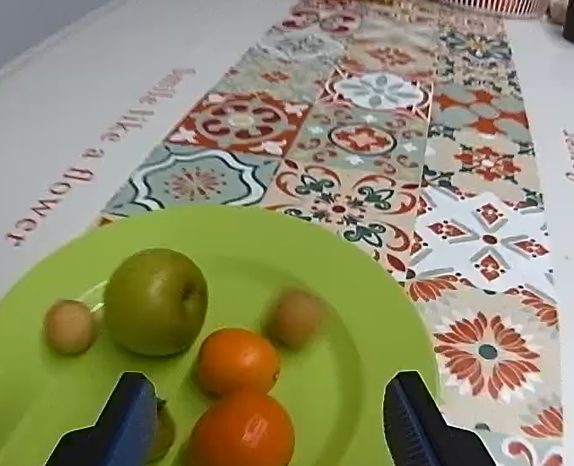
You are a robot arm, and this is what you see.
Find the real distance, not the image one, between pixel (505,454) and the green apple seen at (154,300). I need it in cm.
about 17.1 cm
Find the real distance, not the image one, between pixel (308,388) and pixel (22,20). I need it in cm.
about 125.2 cm
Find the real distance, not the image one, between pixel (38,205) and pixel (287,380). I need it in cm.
about 22.4 cm
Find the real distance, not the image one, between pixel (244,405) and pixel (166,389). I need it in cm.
about 6.1 cm
